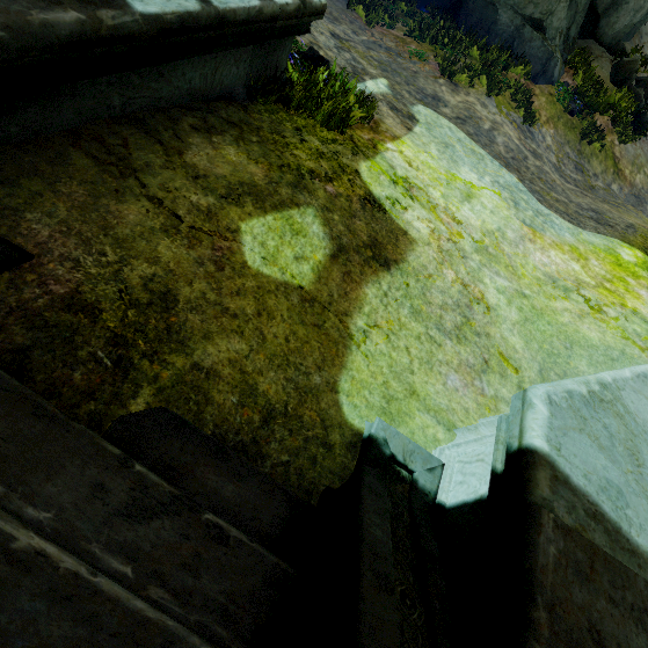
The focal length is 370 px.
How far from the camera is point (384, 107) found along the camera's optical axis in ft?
20.0

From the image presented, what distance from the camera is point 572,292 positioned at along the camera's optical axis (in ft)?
15.3

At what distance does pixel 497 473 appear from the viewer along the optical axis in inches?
62.8

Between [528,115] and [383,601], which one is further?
[528,115]

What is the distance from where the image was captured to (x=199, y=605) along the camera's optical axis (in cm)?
118

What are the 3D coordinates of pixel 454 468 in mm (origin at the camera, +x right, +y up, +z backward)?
(748, -830, -2075)

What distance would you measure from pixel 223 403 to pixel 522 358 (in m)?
2.86

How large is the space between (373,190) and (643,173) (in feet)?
44.6

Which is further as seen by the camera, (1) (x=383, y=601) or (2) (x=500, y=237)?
(2) (x=500, y=237)

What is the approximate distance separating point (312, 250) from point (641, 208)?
1367 cm

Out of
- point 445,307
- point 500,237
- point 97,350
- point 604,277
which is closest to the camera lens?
point 97,350

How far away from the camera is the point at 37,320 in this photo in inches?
63.1

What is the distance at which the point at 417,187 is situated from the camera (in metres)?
4.66

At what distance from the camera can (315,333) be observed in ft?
8.17

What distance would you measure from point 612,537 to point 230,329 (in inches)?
76.0

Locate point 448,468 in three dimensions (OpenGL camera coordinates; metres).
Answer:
(0.71, -0.83, -2.08)

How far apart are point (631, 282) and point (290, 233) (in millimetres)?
5832

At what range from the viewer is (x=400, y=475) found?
2010 mm

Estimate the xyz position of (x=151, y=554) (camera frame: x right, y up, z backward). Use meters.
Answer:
(-0.57, -0.76, -1.21)

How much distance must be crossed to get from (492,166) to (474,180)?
4.58 ft

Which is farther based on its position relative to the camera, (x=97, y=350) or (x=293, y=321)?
(x=293, y=321)

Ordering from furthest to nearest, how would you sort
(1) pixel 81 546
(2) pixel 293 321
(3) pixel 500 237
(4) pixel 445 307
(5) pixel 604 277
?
1. (5) pixel 604 277
2. (3) pixel 500 237
3. (4) pixel 445 307
4. (2) pixel 293 321
5. (1) pixel 81 546

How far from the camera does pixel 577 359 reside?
12.3ft
